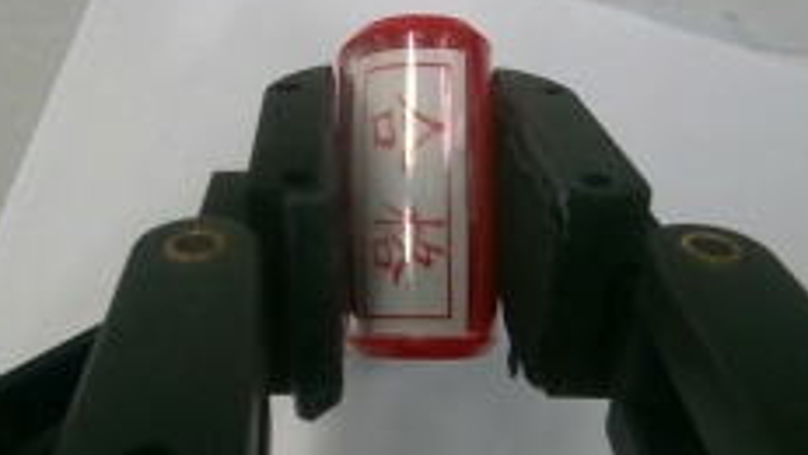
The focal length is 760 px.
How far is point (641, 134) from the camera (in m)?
0.144
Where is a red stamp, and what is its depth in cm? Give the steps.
Pixel: (417, 197)
Endpoints: (416, 15), (416, 358)
Span in the image = 358 - 15 = 343 px
Real span ≈ 4.6 cm
Distance = focal length · real span / span in the image = 760 · 4.6 / 343 = 10.2 cm
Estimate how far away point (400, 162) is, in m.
0.101
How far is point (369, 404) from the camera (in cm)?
13.6
